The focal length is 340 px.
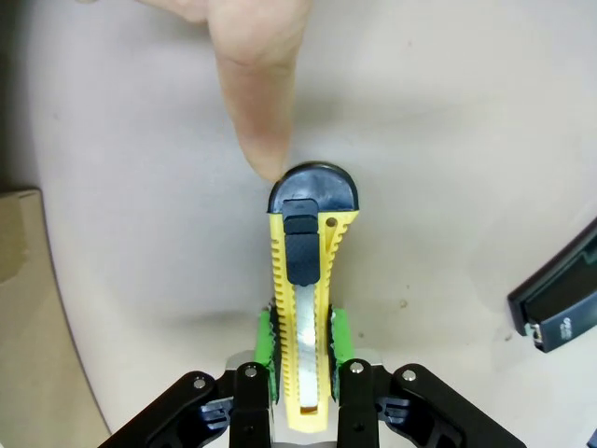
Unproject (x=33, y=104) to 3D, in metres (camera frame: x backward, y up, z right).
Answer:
(-0.124, 0.064, -0.133)

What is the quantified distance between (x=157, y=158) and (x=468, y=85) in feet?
0.476

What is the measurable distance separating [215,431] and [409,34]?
0.569 ft

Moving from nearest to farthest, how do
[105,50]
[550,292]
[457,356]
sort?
[105,50]
[550,292]
[457,356]

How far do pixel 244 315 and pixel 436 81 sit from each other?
0.460 feet

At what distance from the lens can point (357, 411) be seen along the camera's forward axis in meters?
0.082

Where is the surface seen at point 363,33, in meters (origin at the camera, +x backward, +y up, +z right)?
(-0.127, 0.085, 0.028)

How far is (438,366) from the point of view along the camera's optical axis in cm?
17.4

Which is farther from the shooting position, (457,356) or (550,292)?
(457,356)

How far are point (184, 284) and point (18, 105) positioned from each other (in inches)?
5.18

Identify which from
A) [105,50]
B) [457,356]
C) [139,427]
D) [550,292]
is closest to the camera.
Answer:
[139,427]

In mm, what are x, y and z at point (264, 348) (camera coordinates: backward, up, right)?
(-112, -40, -12)

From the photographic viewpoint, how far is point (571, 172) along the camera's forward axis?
0.147m

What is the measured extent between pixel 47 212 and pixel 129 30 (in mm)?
97

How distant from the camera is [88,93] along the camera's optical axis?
0.413ft

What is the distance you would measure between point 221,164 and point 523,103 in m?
0.151

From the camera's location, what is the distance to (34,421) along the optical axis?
0.105 m

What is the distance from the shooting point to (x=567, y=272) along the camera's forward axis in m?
0.152

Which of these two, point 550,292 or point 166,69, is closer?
point 166,69

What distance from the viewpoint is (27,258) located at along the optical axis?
0.123 meters

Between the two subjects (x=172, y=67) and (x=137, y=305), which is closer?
(x=172, y=67)

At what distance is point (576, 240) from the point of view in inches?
6.15

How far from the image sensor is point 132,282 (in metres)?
0.151
